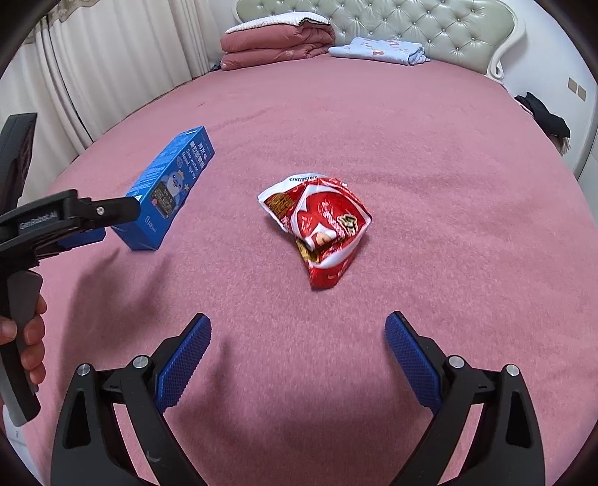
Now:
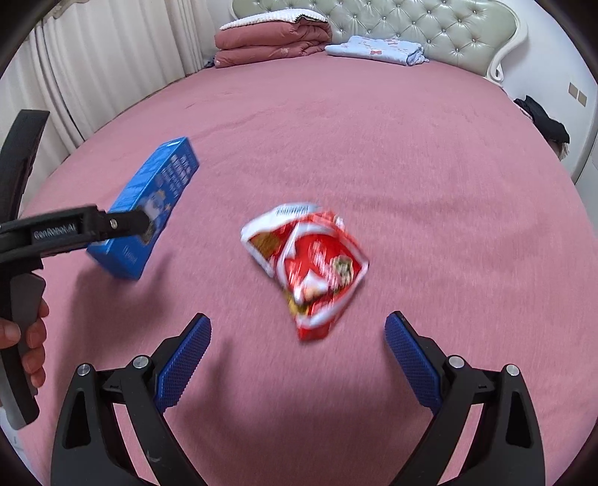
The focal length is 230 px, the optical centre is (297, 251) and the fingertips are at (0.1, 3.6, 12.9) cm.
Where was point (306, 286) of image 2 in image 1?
[316, 232]
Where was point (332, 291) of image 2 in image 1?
[340, 239]
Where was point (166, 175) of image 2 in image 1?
[186, 158]
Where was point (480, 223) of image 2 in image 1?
[474, 195]
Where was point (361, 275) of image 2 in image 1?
[365, 226]
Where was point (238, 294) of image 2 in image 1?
[254, 253]
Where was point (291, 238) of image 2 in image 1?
[303, 196]
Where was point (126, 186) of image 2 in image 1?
[145, 170]
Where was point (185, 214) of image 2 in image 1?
[202, 193]
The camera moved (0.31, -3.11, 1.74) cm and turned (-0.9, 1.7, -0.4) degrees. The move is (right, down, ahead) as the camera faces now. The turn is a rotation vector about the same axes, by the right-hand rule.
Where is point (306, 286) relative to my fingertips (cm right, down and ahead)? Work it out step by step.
Same point in image 1: (316, 232)
Lens distortion: small
Corrected for the turn = (316, 232) rotated by (0.9, -1.7, 0.4) degrees = (309, 229)
Parallax in y = 229 − 286 = -57 px
Pixels from centre = 229 − 251 = -22 px
Depth = (focal length × move down − pixels from centre × move ahead) ÷ parallax = (230 × (-3.11) − (-22) × 1.74) ÷ (-57) = (-715.3 − (-38.28)) ÷ (-57) = -677.02 ÷ (-57) = 11.9 cm
Right of the camera = (x − centre x) × depth ÷ focal length = (306 − 297) × 11.9 ÷ 230 = 0.5 cm
Down from the camera = (y − centre y) × depth ÷ focal length = (286 − 251) × 11.9 ÷ 230 = 1.8 cm
Offset = (right, down, depth) − fingertips = (0.5, 1.8, 11.9) − (0.1, 3.6, 12.9) = (0.4, -1.8, -1.0) cm
Would the fingertips close on that exact spot? no
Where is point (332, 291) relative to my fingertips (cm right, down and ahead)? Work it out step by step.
Same point in image 1: (340, 239)
Lens distortion: small
Corrected for the turn = (340, 239) rotated by (0.9, -1.7, 0.4) degrees = (333, 236)
Parallax in y = 236 − 291 = -55 px
Pixels from centre = 236 − 251 = -15 px
Depth = (focal length × move down − pixels from centre × move ahead) ÷ parallax = (230 × (-3.11) − (-15) × 1.74) ÷ (-55) = (-715.3 − (-26.1)) ÷ (-55) = -689.2 ÷ (-55) = 12.5 cm
Right of the camera ≈ 2.0 cm
Down from the camera ≈ 2.3 cm
Offset = (right, down, depth) − fingertips = (2.0, 2.3, 12.5) − (0.1, 3.6, 12.9) = (1.9, -1.3, -0.4) cm
Would the fingertips close on that exact spot? maybe
